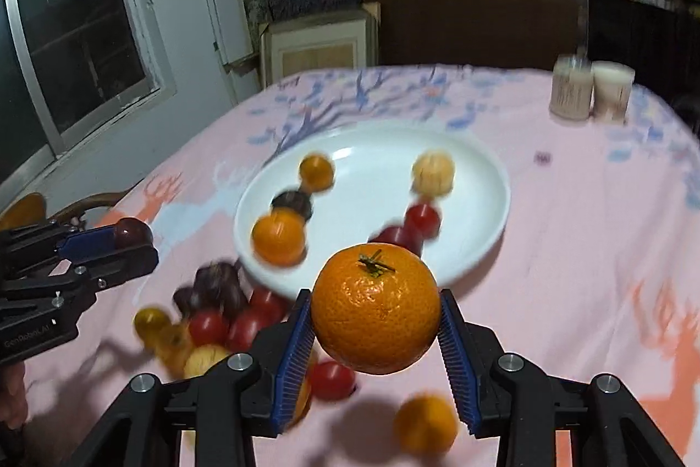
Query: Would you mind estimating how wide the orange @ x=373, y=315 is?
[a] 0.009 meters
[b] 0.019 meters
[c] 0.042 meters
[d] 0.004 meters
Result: [c] 0.042 meters
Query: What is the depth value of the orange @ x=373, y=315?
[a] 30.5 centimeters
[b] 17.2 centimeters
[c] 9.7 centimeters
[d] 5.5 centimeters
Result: [c] 9.7 centimeters
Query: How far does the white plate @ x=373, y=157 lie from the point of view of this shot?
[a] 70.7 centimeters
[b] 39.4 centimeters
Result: [b] 39.4 centimeters
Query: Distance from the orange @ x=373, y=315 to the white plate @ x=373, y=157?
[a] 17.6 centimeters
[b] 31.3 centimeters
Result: [b] 31.3 centimeters
